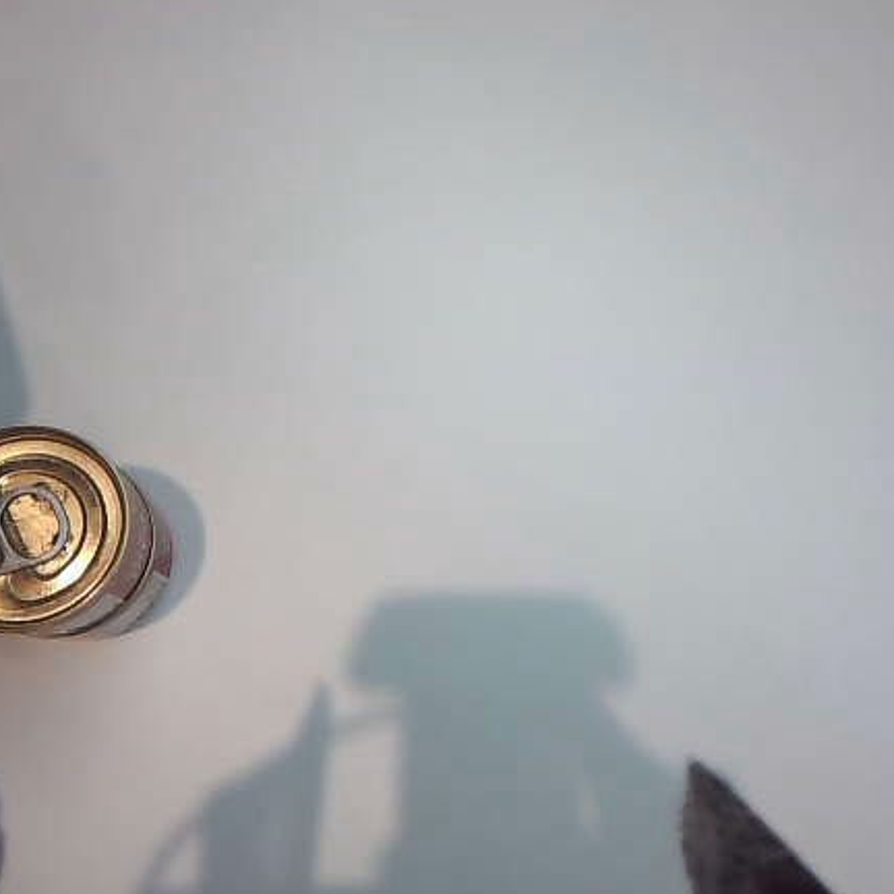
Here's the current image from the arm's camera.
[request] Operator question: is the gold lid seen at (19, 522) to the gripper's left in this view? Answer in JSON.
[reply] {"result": true}
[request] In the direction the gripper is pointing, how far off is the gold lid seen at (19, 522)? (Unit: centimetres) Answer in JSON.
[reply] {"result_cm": 13}
